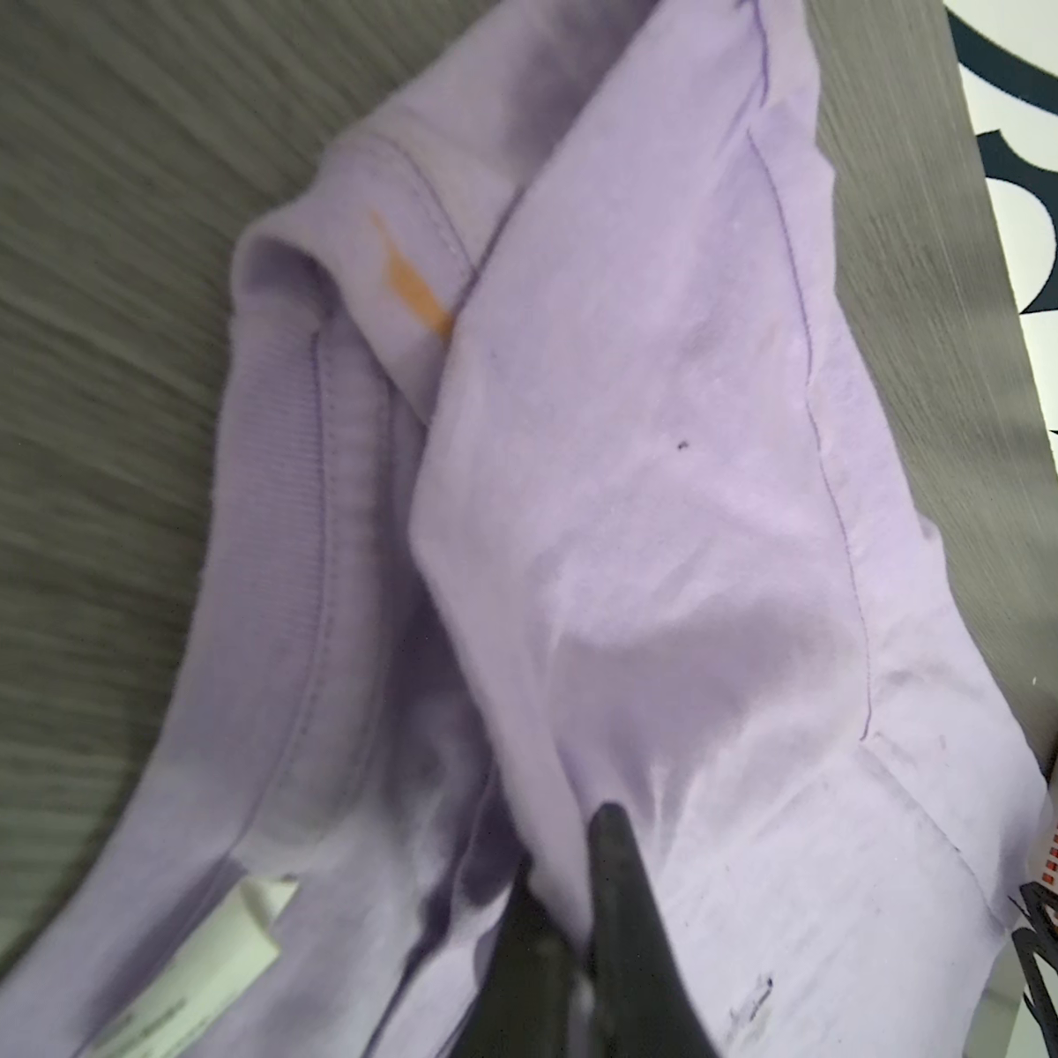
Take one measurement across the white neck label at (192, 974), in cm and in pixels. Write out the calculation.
True span ≈ 1.2 cm
Edges: (172, 956), (228, 1008)
Span in pixels = √((228 − 172)² + (1008 − 956)²) = 76 px
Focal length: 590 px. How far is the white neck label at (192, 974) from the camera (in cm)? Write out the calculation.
Distance = focal length × true span ÷ span in pixels = 590 × 1.2 ÷ 76 = 9.3 cm
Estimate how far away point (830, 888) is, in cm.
22.5
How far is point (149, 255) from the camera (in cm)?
7.6
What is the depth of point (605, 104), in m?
0.094
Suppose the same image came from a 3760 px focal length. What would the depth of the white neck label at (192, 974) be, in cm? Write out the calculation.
Distance = focal length × true span ÷ span in pixels = 3760 × 1.2 ÷ 76 = 59.4 cm
